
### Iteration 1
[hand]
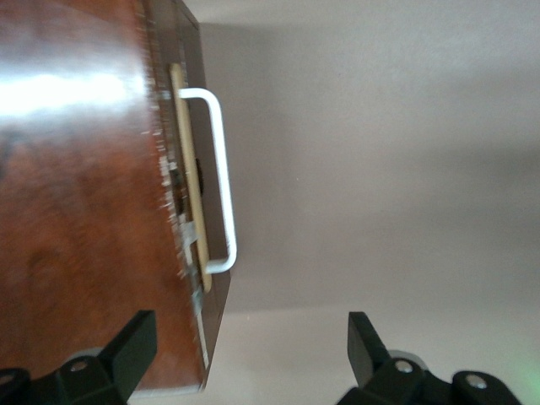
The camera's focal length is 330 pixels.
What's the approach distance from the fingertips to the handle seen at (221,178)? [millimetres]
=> 133 millimeters

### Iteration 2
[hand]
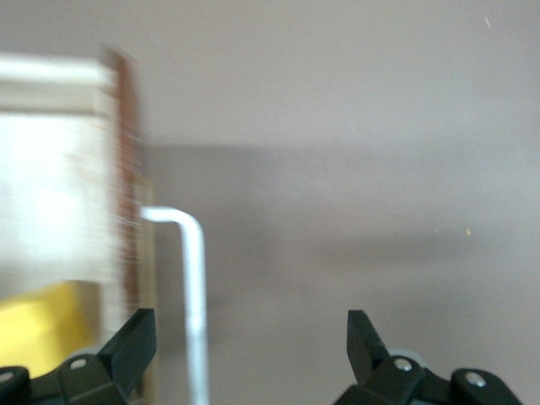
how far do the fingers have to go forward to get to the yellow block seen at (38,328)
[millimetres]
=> 62 millimeters
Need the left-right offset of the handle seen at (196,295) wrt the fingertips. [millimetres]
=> left by 71 millimeters
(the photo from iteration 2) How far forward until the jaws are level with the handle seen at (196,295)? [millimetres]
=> 179 millimeters

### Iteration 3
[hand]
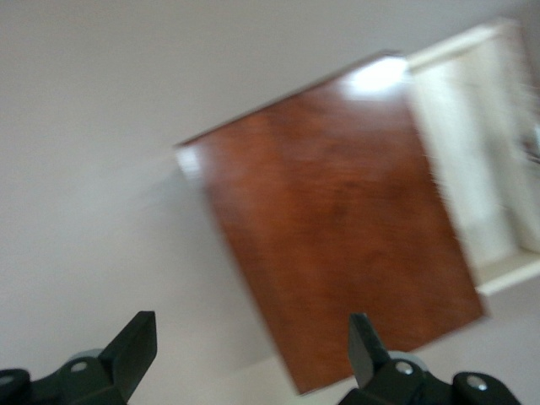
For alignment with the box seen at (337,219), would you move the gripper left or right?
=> right
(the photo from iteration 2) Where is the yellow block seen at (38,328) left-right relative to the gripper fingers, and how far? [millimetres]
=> left by 156 millimeters
